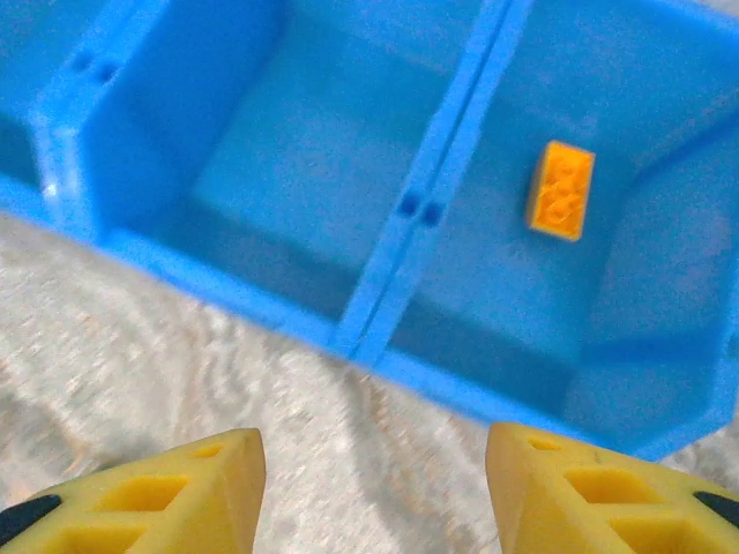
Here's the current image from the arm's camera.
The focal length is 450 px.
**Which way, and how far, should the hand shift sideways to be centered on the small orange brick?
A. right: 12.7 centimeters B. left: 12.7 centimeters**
A

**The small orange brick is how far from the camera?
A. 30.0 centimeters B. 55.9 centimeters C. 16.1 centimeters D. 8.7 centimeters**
A

